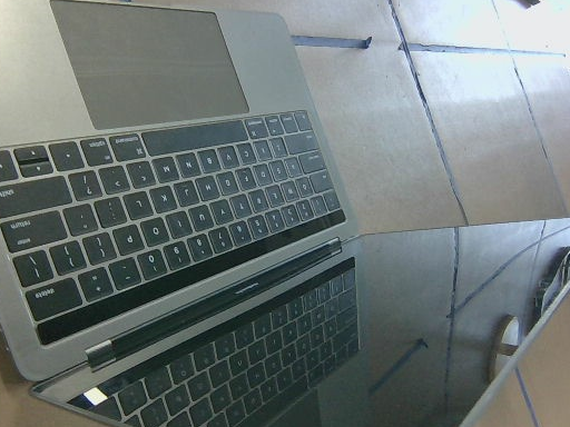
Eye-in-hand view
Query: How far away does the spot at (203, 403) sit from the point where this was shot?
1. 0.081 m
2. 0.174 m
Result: 2
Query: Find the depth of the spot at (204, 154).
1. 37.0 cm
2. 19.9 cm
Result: 1
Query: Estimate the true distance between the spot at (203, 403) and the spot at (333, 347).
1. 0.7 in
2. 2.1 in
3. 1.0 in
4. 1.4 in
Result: 2
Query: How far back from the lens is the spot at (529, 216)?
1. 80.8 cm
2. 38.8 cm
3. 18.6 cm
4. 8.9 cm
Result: 1
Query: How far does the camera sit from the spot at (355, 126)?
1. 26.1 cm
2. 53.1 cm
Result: 2
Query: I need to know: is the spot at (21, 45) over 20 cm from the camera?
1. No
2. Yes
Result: 2
